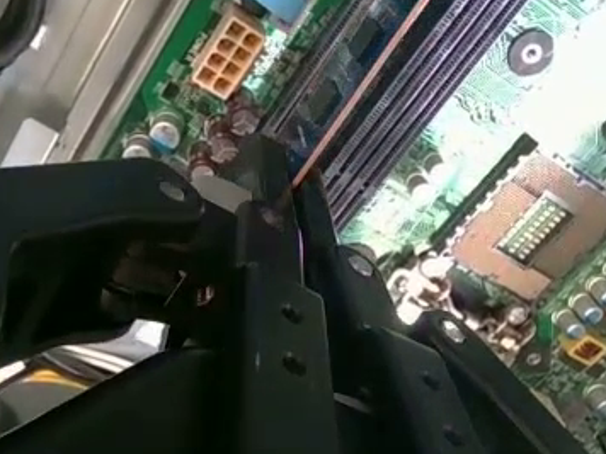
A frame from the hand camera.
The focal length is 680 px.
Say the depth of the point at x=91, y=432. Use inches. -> 2.7 inches
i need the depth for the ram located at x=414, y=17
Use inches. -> 6.0 inches
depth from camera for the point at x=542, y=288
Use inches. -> 8.4 inches
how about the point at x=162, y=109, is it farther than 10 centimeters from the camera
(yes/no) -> yes
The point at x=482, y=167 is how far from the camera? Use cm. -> 19.1 centimeters
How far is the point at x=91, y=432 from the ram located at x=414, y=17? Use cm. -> 11.7 centimeters
